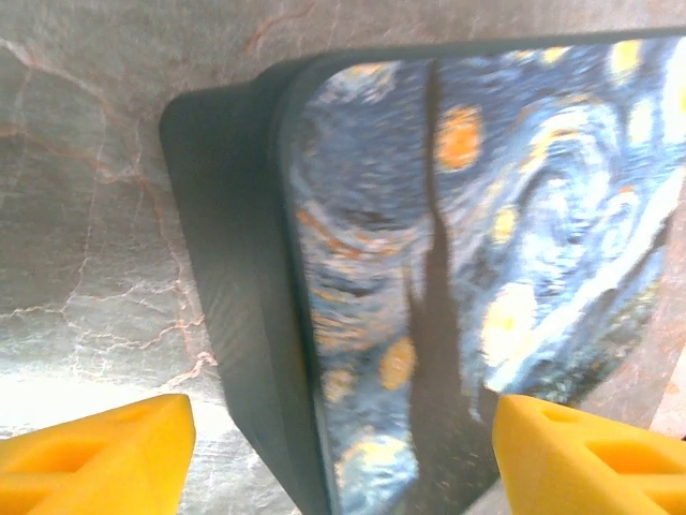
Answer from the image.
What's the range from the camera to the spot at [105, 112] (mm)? about 110 mm
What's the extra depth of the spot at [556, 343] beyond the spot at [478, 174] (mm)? about 46 mm
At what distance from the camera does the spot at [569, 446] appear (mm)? about 68 mm
